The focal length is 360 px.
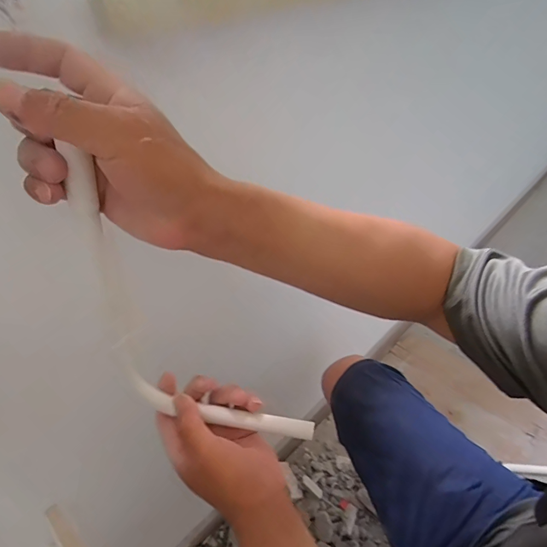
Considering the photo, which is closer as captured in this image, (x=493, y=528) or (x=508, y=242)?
(x=493, y=528)

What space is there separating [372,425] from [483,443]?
1.680 ft

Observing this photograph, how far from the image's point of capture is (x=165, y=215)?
21.4cm

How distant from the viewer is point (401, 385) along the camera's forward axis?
2.026 feet

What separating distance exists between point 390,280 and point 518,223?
143.8 centimetres

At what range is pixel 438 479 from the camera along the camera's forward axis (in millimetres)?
507

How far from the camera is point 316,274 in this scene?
28.3 cm

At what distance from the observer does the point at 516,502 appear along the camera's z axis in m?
0.468

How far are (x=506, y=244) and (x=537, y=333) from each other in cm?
147.1

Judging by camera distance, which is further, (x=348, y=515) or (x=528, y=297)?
(x=348, y=515)

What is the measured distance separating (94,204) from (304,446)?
85.8 centimetres

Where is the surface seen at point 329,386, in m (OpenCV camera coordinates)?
(0.102, 0.205, 0.660)

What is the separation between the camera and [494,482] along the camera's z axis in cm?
49.3

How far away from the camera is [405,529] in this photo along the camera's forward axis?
1.677ft

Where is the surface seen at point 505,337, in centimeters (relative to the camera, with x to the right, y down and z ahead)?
(16.5, 4.6, 25.9)

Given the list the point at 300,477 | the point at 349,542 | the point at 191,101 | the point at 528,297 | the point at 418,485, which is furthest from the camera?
the point at 300,477

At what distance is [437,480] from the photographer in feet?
1.660

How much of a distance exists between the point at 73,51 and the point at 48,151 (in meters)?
0.062

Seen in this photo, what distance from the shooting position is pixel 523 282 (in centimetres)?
26.3

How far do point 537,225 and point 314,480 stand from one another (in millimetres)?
1281

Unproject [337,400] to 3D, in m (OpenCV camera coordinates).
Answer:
(0.110, 0.218, 0.626)

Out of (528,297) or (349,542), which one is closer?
(528,297)

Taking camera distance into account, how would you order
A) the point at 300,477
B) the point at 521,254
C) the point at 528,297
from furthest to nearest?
the point at 521,254
the point at 300,477
the point at 528,297
